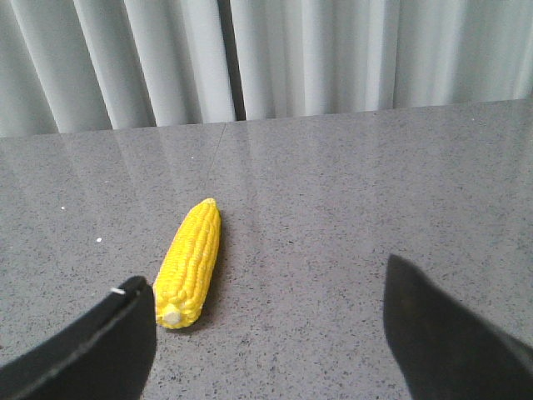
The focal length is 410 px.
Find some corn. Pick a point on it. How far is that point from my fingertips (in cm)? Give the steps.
Where the fingertips would meet: pixel (274, 302), depth ≈ 11.7 cm
Corn: pixel (184, 277), depth ≈ 35.8 cm
Forward = object depth - fingertip depth = 35.8 - 11.7 = 24.1 cm
Right of the fingertips ≈ -7.2 cm
Down from the fingertips ≈ 4.4 cm
Total distance = sqrt(forward^2 + right^2 + down^2) = sqrt(24.1^2 + (-7.2)^2 + 4.4^2) = 25.5 cm
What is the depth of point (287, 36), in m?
0.697
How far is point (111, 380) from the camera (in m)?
0.088
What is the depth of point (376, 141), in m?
0.643
